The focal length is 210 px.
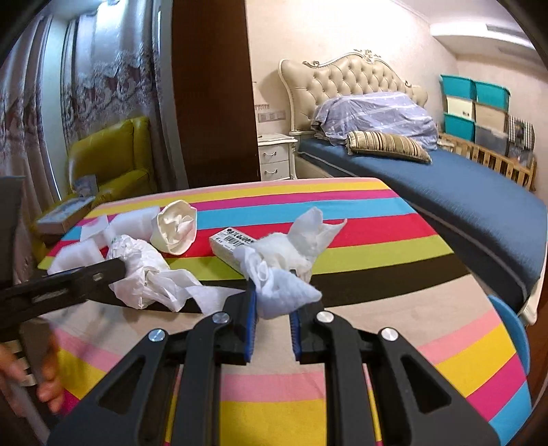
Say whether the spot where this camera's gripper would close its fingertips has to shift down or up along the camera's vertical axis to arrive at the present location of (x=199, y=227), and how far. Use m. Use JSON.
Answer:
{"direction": "up", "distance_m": 0.034}

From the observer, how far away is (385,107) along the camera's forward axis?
1387 millimetres

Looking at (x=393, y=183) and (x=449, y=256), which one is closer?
(x=449, y=256)

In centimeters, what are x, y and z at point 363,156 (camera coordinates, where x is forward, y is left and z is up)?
(115.2, -54.3, 41.9)

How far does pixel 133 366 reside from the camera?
46mm

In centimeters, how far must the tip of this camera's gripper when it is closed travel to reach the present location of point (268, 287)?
3.3

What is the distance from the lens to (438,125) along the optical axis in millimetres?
2165

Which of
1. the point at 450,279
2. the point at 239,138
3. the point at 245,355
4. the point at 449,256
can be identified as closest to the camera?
the point at 245,355

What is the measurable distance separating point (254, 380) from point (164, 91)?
1.675 m

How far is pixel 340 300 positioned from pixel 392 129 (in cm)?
174.3

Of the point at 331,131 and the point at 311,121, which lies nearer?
the point at 331,131

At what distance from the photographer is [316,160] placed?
1573 mm

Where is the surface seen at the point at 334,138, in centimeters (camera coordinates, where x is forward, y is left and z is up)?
(142.6, -44.8, 64.2)

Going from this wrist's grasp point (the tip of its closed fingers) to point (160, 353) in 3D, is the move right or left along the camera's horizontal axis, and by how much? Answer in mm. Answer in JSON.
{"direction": "left", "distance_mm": 39}

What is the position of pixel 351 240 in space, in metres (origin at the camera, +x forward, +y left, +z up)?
(0.264, -0.102, -0.020)

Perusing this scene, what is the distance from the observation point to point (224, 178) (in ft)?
2.434

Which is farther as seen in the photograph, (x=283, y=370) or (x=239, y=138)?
(x=239, y=138)

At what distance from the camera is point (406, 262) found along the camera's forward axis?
0.217 metres

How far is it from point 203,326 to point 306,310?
42 mm

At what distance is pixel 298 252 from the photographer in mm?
129

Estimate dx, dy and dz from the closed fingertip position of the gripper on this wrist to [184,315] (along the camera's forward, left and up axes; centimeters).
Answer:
(5.3, 8.9, -5.2)

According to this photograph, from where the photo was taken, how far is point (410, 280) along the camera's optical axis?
19.3 centimetres

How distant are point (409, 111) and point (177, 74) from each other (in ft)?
6.053

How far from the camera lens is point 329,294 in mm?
195

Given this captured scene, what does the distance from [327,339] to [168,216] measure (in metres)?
0.234

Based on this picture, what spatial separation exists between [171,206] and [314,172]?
1486 millimetres

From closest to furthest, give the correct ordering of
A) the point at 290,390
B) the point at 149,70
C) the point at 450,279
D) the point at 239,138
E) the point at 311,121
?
the point at 290,390 → the point at 450,279 → the point at 239,138 → the point at 149,70 → the point at 311,121
